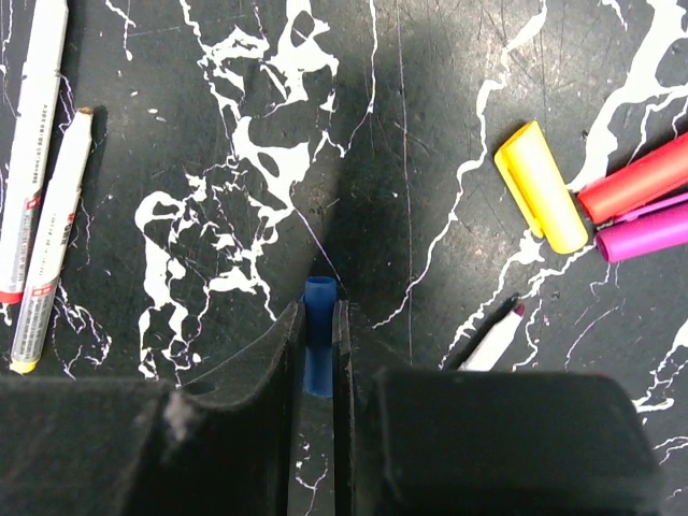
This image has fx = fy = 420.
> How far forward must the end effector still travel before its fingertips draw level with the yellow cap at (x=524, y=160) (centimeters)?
1.7 centimeters
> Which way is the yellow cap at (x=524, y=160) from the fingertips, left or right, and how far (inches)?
right by 2.4 inches
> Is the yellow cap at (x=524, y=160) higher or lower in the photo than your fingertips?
higher
